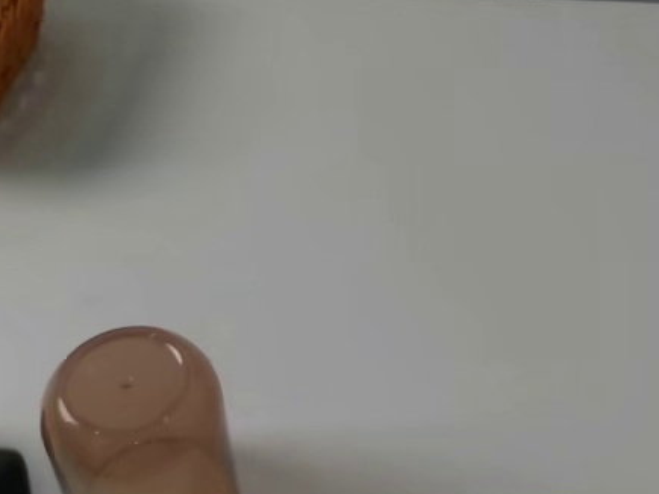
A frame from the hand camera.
What depth would a depth sensor at the camera report for point (505, 265) in inches?
19.4 in

Which is the more faraway one, the upturned brown translucent cup seen at (143, 453) or point (596, 420)?
Point (596, 420)

Could you figure out which of point (238, 299) and point (208, 423) is farther away?
Point (238, 299)

Out of point (158, 428) and point (411, 153), which one is the farther away?
Point (411, 153)

Can you estimate how far point (94, 243) is from the upturned brown translucent cup seen at (143, 453) in inches?
8.4 in

